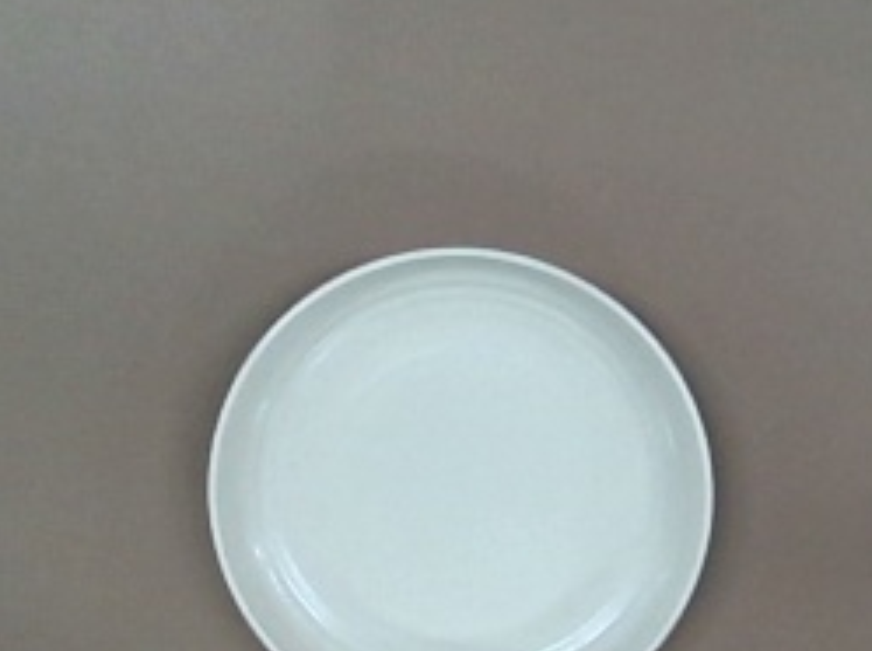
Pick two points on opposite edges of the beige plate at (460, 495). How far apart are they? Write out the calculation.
True span ≈ 20.2 cm
Edges: (208, 493), (716, 493)
Span in the image = 716 - 208 = 508 px
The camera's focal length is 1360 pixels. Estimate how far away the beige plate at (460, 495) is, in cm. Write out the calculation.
Depth = focal length * true span / span in the image = 1360 * 20.2 / 508 = 54.1 cm
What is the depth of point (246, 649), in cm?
57.5
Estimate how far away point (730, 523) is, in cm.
56.1
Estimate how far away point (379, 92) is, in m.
0.523
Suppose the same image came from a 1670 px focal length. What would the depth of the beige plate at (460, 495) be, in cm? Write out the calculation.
Depth = focal length * true span / span in the image = 1670 * 20.2 / 508 = 66.4 cm
